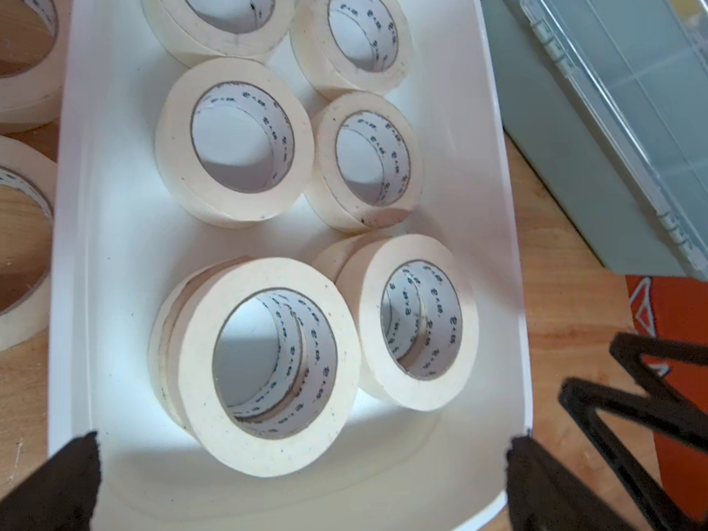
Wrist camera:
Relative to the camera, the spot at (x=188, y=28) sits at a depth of 27 centimetres.
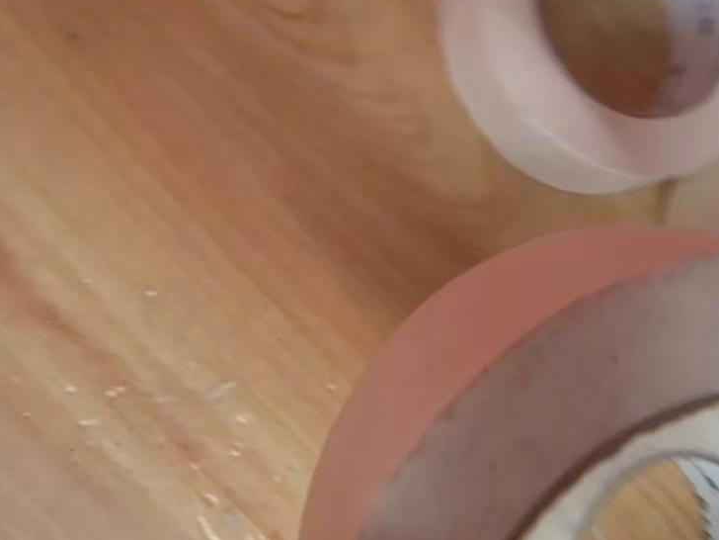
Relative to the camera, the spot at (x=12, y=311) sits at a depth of 20 centimetres.
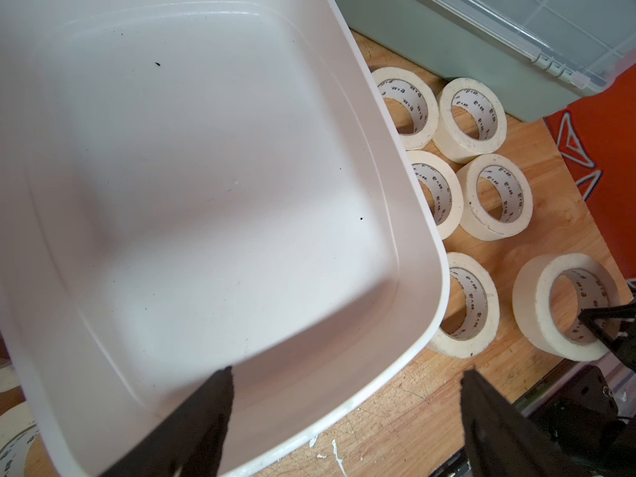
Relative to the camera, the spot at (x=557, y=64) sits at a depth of 31 centimetres.
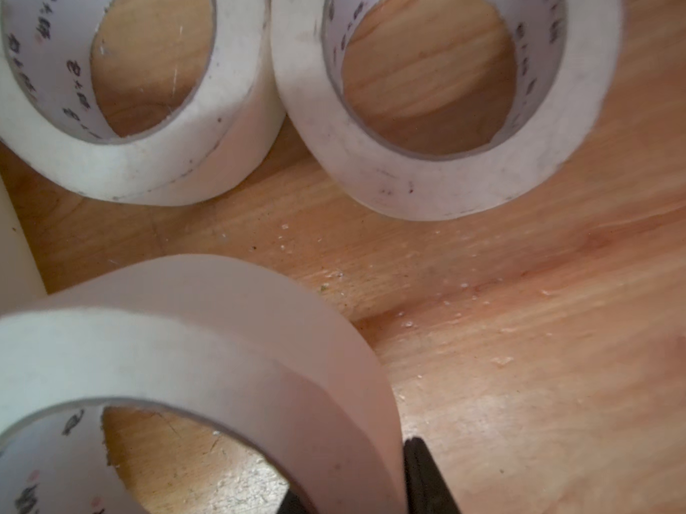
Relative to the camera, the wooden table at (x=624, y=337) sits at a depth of 14 centimetres.
